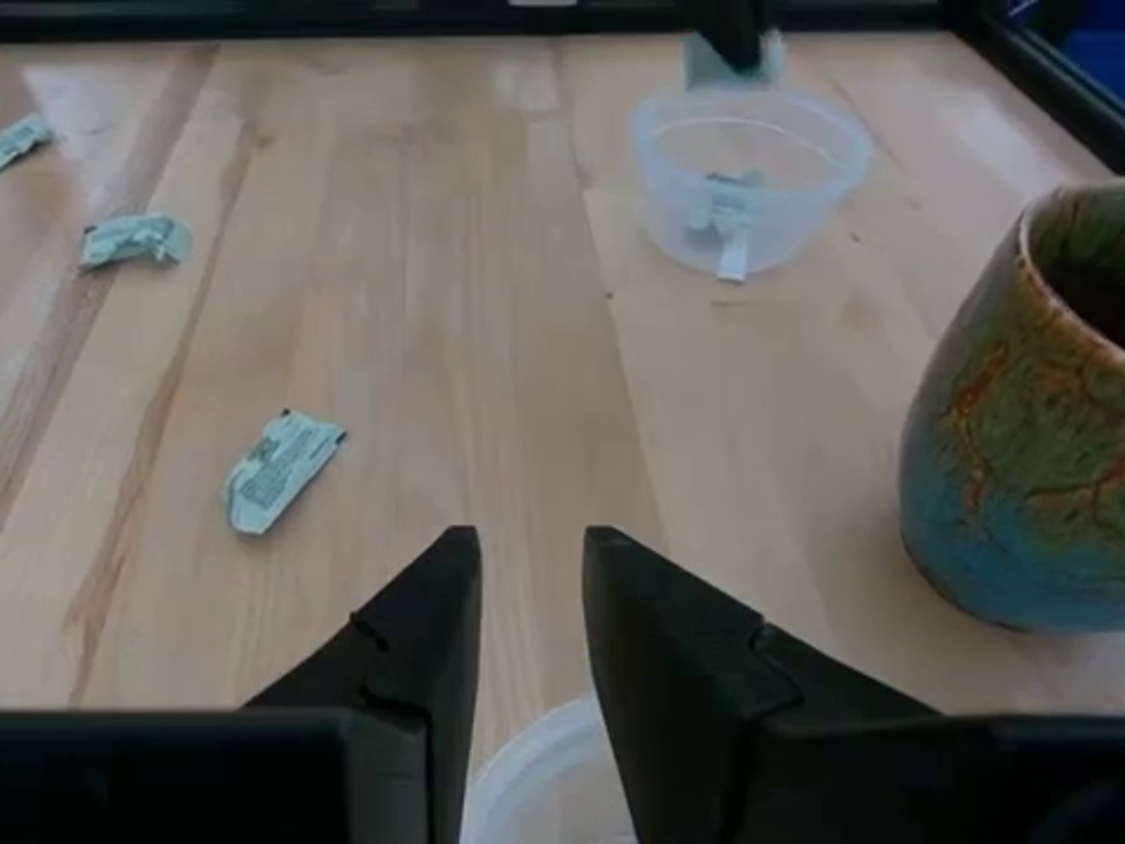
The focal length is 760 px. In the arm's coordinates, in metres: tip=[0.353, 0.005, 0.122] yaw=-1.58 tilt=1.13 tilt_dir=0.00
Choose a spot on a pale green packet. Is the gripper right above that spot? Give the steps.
Pale green packet: pixel (134, 235)
Where the gripper would land: (509, 763)
Offset right in the image ≈ -0.169 m
Offset up in the image ≈ 0.262 m
Image right, in the arm's axes = (cos(yaw), sin(yaw)) = (cos(-1.58), sin(-1.58)) = (-0.009, -1.000)
Image up, in the arm's axes = (-sin(yaw), cos(yaw)) = (1.000, -0.009)
Move = offset right · image right + offset up · image up = -0.169 · (-0.009, -1.000) + 0.262 · (1.000, -0.009) = (0.264, 0.167) m
New position = tip + move = (0.353, 0.005) + (0.264, 0.167) = (0.617, 0.172) m
Distance to move = √(0.264² + 0.167²) = 0.312 m
Lined up (within 0.02 m)? 0.312 ≥ 0.02, so no
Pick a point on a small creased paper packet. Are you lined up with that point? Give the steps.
Small creased paper packet: pixel (291, 453)
Where the gripper would land: (509, 763)
Offset right in the image ≈ -0.073 m
Offset up in the image ≈ 0.128 m
Image right, in the arm's axes = (cos(yaw), sin(yaw)) = (cos(-1.58), sin(-1.58)) = (-0.009, -1.000)
Image up, in the arm's axes = (-sin(yaw), cos(yaw)) = (1.000, -0.009)
Move = offset right · image right + offset up · image up = -0.073 · (-0.009, -1.000) + 0.128 · (1.000, -0.009) = (0.129, 0.072) m
New position = tip + move = (0.353, 0.005) + (0.129, 0.072) = (0.482, 0.077) m
Distance to move = √(0.129² + 0.072²) = 0.148 m
Lined up (within 0.02 m)? 0.148 ≥ 0.02, so no
